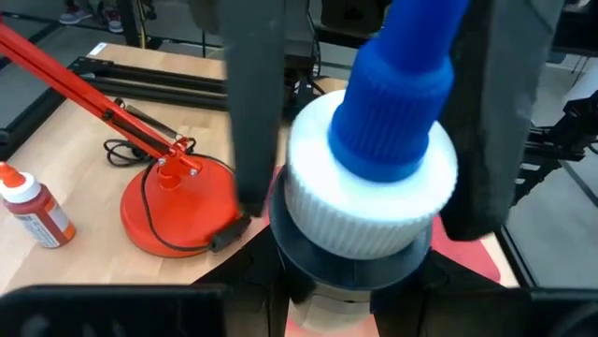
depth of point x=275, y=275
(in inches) about 2.5 inches
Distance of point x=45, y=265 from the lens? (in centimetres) about 32.5 centimetres
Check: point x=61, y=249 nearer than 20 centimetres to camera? no
